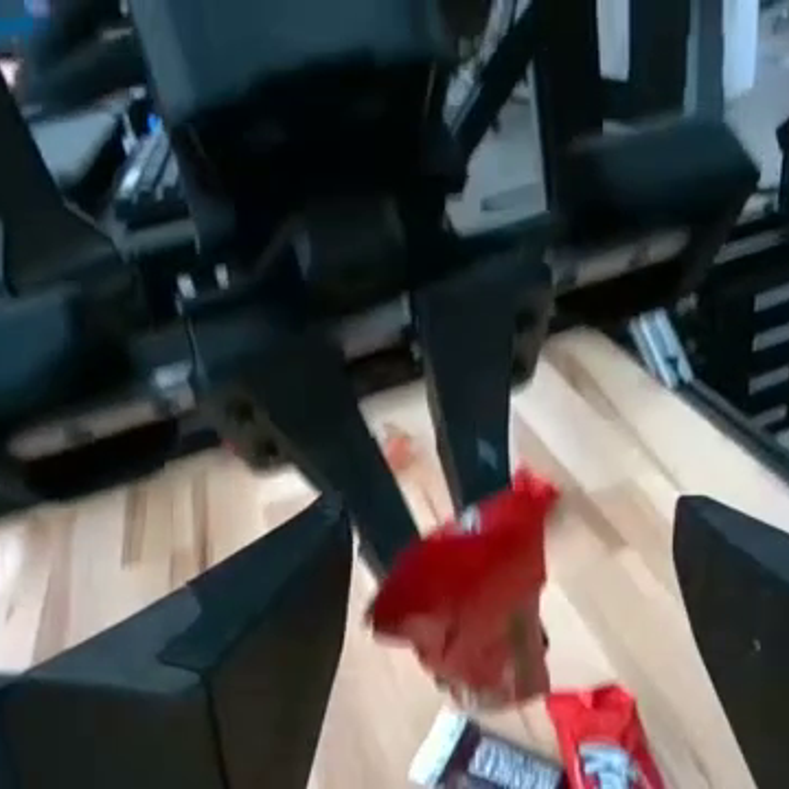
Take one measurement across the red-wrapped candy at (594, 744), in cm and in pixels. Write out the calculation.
Actual span ≈ 3.2 cm
Endpoints: (562, 753), (642, 731)
Span in the image = √((642 - 562)² + (753 - 731)²) = 83 px
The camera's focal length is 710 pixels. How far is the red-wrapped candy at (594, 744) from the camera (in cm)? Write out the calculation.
Distance = focal length × actual span / span in the image = 710 × 3.2 / 83 = 27.4 cm
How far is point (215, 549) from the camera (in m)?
0.415
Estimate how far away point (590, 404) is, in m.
0.475
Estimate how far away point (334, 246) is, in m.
0.148
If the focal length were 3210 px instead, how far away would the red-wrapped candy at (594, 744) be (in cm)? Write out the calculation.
Distance = focal length × actual span / span in the image = 3210 × 3.2 / 83 = 123.8 cm
